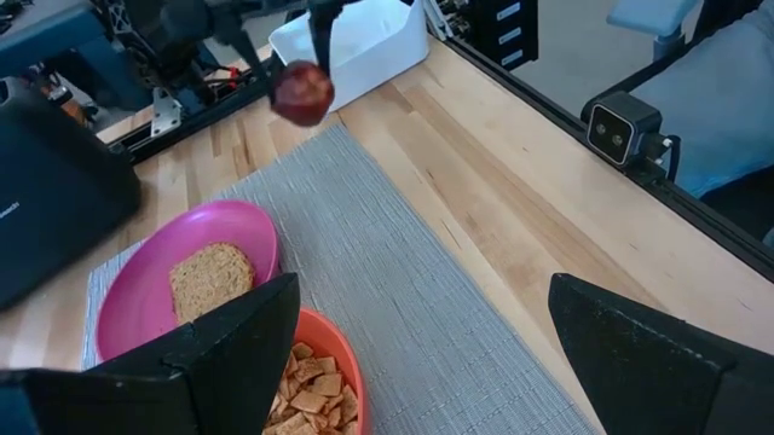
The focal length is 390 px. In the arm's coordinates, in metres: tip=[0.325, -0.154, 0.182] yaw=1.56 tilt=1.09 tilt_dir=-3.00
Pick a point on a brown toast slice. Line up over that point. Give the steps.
Brown toast slice: pixel (213, 276)
Spot straight below the gripper: below the picture
Offset right in the picture ≈ -0.237 m
Offset up in the picture ≈ 0.151 m
Picture right, in the arm's axes = (cos(yaw), sin(yaw)) = (cos(1.56), sin(1.56)) = (0.011, 1.000)
Picture up, in the arm's axes = (-sin(yaw), cos(yaw)) = (-1.000, 0.011)
Move = offset right · picture right + offset up · picture up = -0.237 · (0.011, 1.000) + 0.151 · (-1.000, 0.011) = (-0.154, -0.235) m
Goal = tip + move = (0.325, -0.154) + (-0.154, -0.235) = (0.171, -0.389) m
Distance to move = √((-0.154)² + (-0.235)²) = 0.281 m
Already lined up (within 0.02 m)? 0.281 ≥ 0.02, so no
